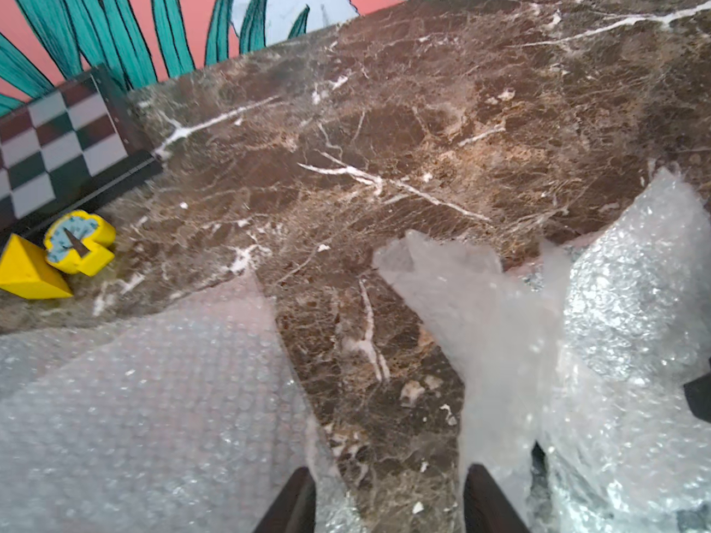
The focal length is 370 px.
The forward offset of the small yellow block @ [22, 276] from the gripper's fingertips along the approach axis is 18.3cm.
Relative to the end effector, the small yellow block @ [22, 276] falls on the left.
The separation between the fingertips and the bubble wrap @ [164, 432] measures 21.0cm.
